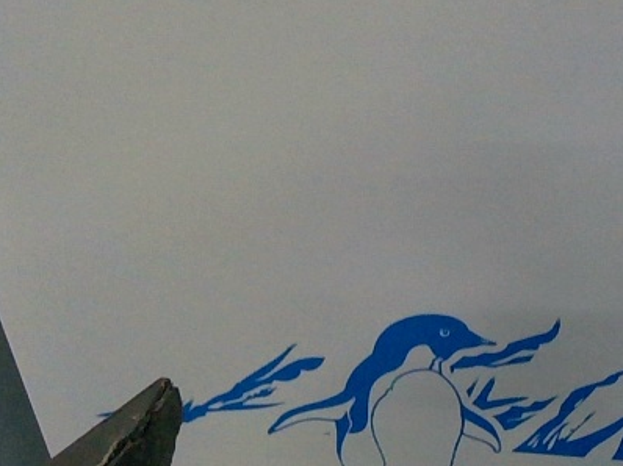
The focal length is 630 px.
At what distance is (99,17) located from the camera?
21.8 centimetres

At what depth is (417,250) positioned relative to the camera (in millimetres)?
232

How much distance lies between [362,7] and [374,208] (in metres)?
0.069

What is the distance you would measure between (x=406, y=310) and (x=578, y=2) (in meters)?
0.124

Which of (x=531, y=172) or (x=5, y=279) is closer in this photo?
(x=531, y=172)

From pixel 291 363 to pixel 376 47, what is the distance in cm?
13.6

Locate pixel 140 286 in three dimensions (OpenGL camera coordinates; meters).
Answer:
(-0.070, -0.023, -0.264)

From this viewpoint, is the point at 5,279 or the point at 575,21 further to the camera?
the point at 5,279

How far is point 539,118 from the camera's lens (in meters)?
0.203

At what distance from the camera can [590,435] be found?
258mm

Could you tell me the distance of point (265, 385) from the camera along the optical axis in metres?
0.277

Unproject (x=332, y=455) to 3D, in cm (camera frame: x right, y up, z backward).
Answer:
(1.0, -10.6, -29.0)

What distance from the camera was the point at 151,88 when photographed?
225mm

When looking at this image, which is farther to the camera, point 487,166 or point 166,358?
point 166,358

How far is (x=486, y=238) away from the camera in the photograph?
0.225 meters

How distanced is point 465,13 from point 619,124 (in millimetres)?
62

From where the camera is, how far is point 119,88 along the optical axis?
0.227 metres

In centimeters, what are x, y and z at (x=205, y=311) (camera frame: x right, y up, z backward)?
(-4.3, -3.3, -26.3)

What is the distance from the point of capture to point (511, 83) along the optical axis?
200 millimetres

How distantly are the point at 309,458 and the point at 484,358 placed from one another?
0.102 metres
